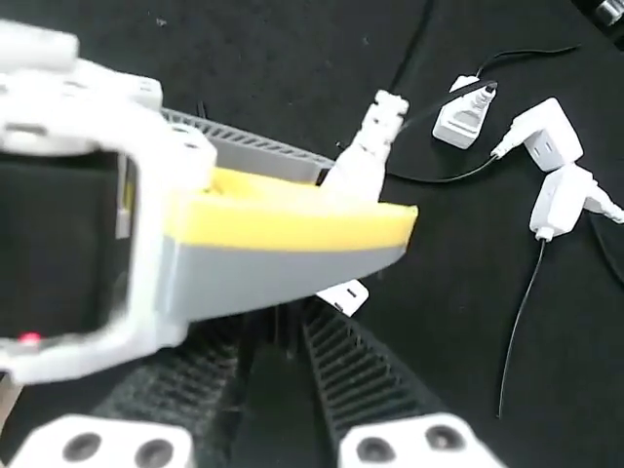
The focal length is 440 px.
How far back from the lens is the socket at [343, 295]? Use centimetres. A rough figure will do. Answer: 29
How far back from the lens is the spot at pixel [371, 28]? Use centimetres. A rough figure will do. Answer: 35
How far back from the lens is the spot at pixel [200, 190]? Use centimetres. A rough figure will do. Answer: 7
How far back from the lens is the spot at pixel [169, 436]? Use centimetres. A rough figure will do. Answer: 7
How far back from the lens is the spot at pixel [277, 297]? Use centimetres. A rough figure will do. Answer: 9
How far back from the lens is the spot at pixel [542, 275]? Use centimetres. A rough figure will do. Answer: 32
